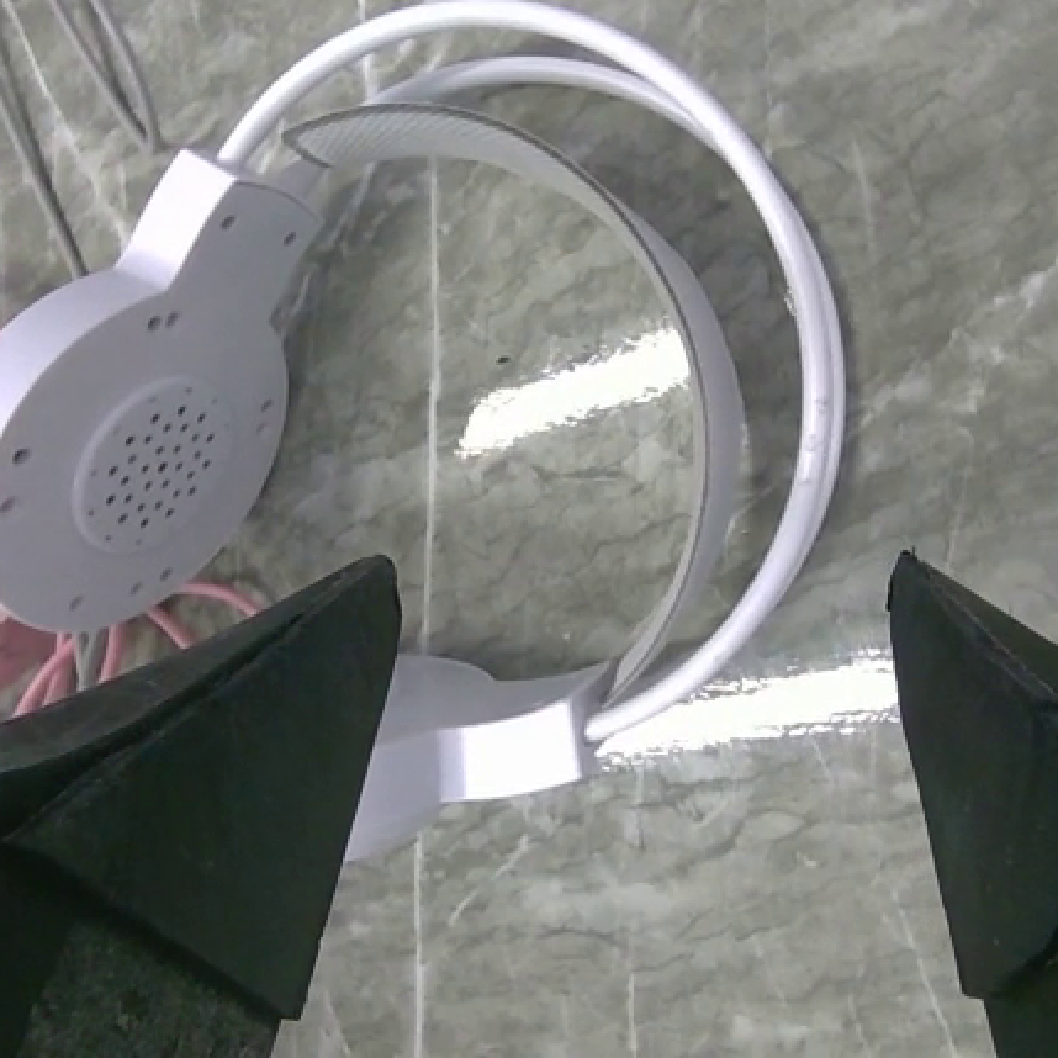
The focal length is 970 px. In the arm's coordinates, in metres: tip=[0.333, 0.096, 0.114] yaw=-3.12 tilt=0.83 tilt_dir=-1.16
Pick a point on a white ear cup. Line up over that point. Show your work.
White ear cup: at (102, 447)
Spot straight below the gripper: (781, 503)
Error right in the image ≈ -0.157 m
Error up in the image ≈ 0.012 m
Image right, in the arm's axes = (cos(yaw), sin(yaw)) = (cos(-3.12), sin(-3.12)) = (-1.000, -0.022)
Image up, in the arm's axes = (-sin(yaw), cos(yaw)) = (0.022, -1.000)
Move = error right × image right + error up × image up = -0.157 × (-1.000, -0.022) + 0.012 × (0.022, -1.000) = (0.157, -0.009) m
Target = tip + move = (0.333, 0.096) + (0.157, -0.009) = (0.490, 0.087) m
Distance to move = √(0.157² + (-0.009)²) = 0.157 m
Lined up before the move (within 0.02 m)? 0.157 ≥ 0.02, so no
